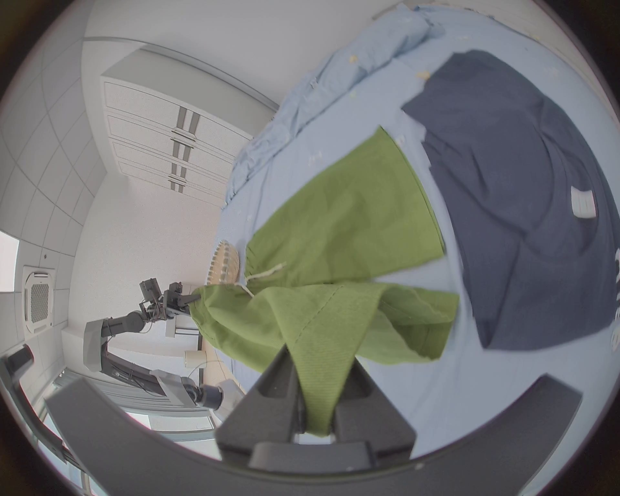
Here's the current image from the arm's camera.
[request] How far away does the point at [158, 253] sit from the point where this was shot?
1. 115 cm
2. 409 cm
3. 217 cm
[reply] 3
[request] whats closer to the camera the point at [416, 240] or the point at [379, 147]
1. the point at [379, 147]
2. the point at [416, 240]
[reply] 2
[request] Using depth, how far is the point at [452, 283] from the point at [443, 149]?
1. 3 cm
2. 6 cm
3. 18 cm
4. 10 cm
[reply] 3
